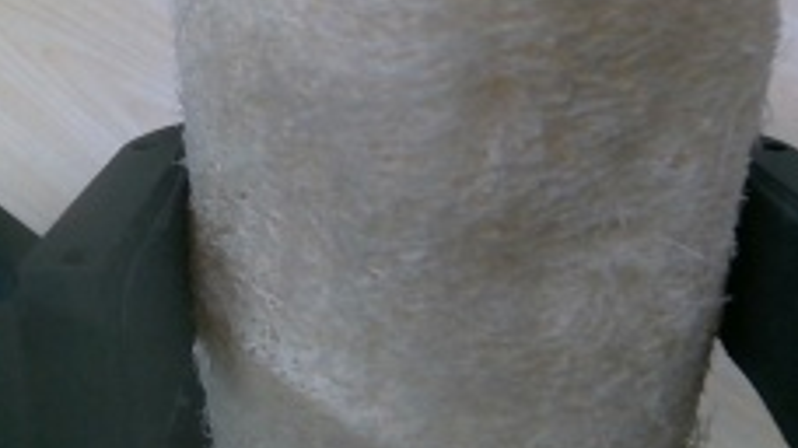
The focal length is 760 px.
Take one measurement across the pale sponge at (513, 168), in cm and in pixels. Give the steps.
Actual size ~ 5.3 cm
Edge pixels: (190, 168), (747, 168)
Apparent size = 747 - 190 = 557 px
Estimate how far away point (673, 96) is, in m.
0.063
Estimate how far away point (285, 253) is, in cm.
7.0
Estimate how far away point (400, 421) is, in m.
0.071
